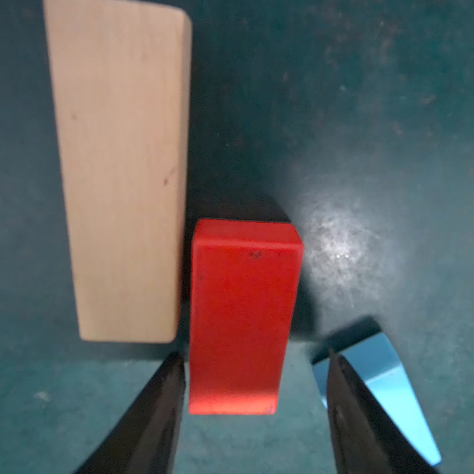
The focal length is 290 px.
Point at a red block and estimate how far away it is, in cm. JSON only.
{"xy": [246, 255], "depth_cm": 6.7}
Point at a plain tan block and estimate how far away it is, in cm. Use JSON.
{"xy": [118, 44], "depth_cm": 5.4}
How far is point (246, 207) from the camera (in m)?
0.081
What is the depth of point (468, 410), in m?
0.119
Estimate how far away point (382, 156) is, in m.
0.079
